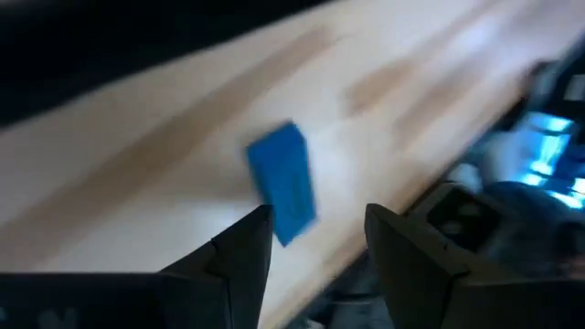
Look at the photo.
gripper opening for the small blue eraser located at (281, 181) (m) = 0.02
